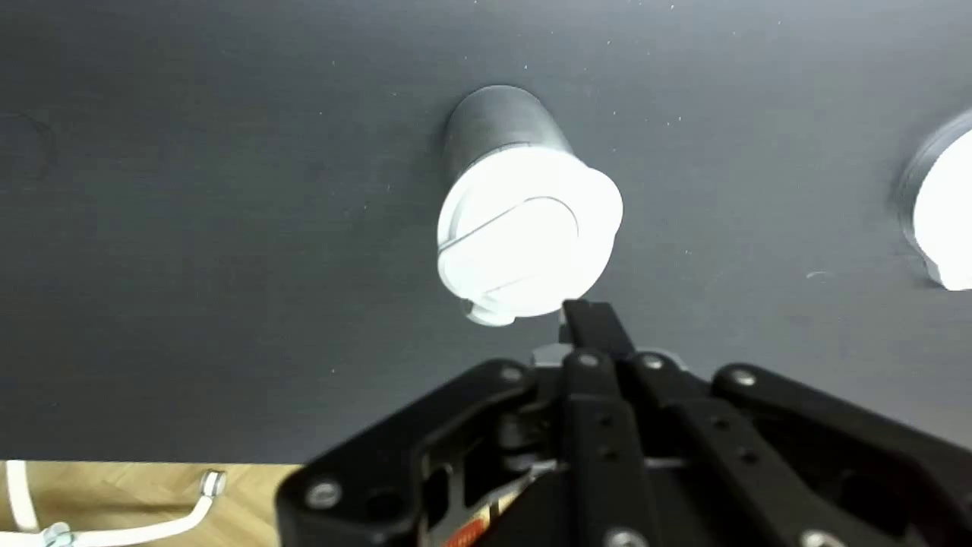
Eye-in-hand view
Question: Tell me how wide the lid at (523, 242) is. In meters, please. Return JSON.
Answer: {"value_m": 0.086}

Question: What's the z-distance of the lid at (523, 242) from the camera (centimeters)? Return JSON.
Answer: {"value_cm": 26.6}

